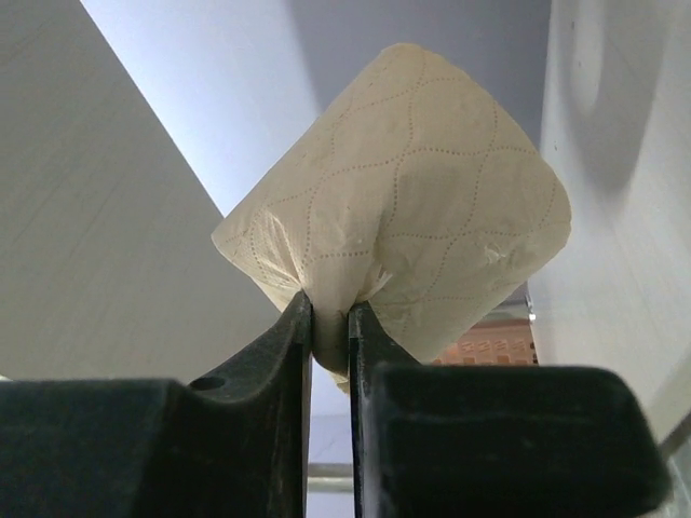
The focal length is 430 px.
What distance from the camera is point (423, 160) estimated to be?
0.134m

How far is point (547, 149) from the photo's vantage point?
278 mm

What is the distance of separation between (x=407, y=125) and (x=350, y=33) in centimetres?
24.0

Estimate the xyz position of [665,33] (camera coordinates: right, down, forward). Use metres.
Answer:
(0.090, -0.064, 0.121)

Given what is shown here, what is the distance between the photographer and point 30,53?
0.723 feet

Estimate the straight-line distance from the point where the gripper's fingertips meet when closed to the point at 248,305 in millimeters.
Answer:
285

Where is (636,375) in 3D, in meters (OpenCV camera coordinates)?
(0.117, 0.049, 0.173)

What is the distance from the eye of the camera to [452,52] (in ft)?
1.108

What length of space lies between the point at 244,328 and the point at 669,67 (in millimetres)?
364

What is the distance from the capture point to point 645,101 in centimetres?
13.8

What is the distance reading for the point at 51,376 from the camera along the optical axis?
3.4cm

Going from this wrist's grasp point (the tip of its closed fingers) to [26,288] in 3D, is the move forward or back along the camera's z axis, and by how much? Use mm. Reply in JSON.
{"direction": "forward", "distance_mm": 54}

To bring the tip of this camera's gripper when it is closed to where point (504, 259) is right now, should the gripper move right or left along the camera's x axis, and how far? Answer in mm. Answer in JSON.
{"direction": "right", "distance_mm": 56}

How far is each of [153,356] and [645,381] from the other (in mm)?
275

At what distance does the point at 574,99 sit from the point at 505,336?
1.269 ft

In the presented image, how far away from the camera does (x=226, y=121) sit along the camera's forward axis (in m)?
0.404

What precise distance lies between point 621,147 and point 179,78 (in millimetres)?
354

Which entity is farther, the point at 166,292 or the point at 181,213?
the point at 181,213

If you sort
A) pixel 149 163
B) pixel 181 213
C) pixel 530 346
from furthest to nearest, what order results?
pixel 530 346, pixel 181 213, pixel 149 163

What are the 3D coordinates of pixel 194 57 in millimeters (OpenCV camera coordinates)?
(-136, -169, 360)

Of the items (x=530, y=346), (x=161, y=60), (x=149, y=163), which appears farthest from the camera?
(x=530, y=346)

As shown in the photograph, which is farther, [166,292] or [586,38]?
[166,292]

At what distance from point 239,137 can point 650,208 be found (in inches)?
14.17

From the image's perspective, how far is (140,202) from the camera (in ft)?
0.941

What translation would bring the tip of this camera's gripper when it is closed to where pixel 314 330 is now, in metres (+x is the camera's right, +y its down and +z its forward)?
(-0.007, 0.002, -0.041)

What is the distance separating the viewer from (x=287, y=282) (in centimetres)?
14.3

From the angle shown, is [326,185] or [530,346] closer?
[326,185]
